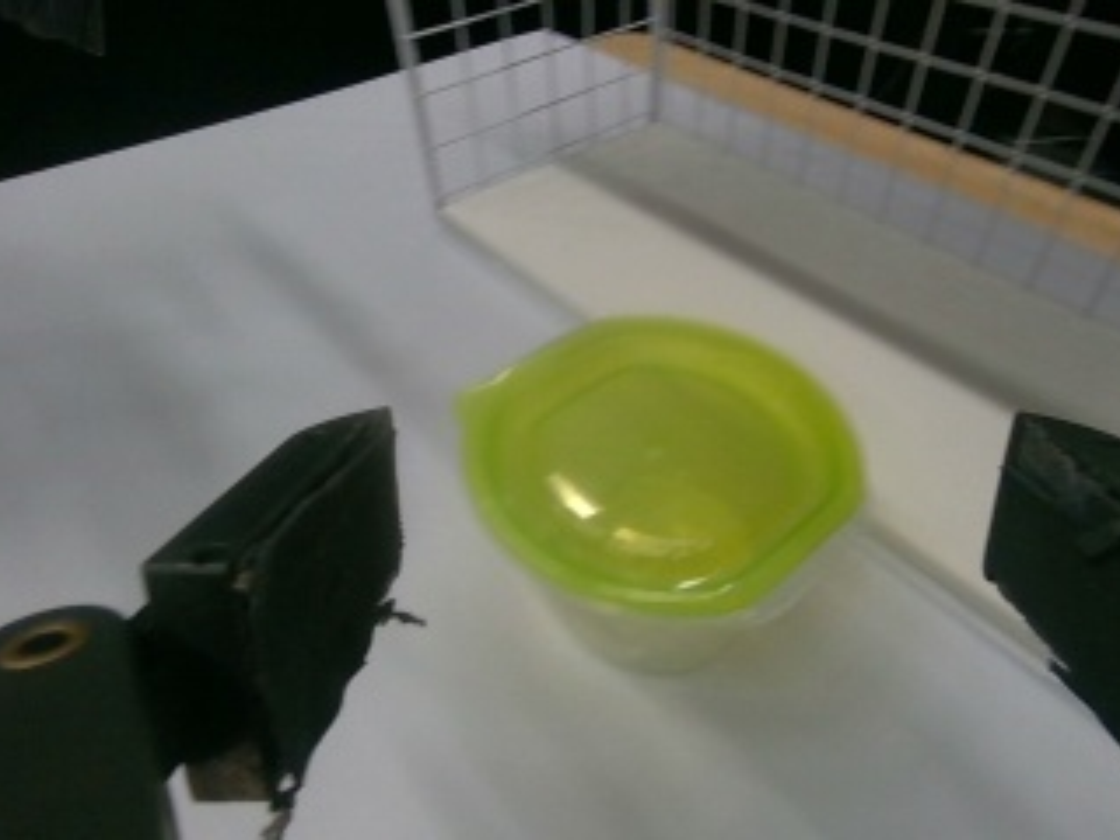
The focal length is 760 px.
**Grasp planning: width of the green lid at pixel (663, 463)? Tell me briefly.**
Roughly 10.3 centimeters.

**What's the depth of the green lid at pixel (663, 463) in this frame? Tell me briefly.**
Somewhere near 20.8 centimeters.

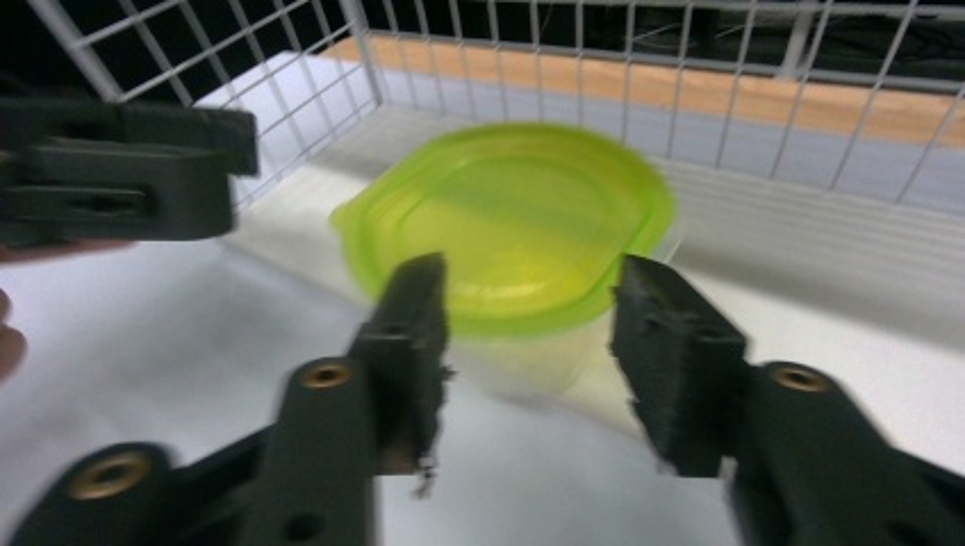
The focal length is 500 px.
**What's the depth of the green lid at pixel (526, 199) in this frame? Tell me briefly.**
Somewhere near 17.8 centimeters.

